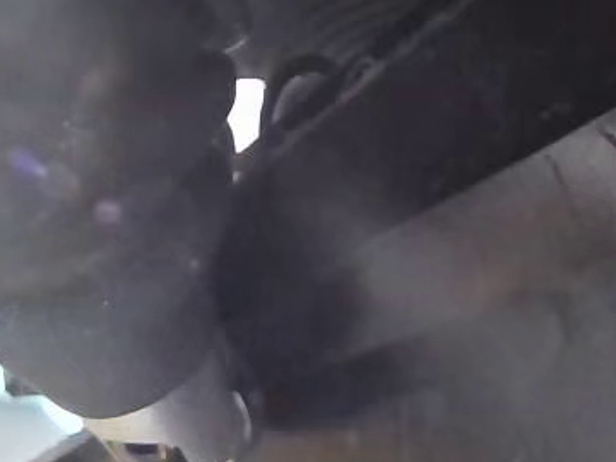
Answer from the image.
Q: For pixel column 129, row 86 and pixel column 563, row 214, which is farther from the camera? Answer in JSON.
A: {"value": "pixel column 563, row 214"}
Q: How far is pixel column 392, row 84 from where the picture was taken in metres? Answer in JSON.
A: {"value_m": 0.07}
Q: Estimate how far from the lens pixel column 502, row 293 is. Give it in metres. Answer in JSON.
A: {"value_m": 0.07}
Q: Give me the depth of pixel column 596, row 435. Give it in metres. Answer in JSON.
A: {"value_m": 0.06}
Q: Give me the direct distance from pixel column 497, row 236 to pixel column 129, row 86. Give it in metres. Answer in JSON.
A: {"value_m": 0.05}
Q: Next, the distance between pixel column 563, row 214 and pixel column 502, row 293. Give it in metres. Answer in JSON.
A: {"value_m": 0.01}
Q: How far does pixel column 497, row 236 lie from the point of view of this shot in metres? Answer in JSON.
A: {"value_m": 0.07}
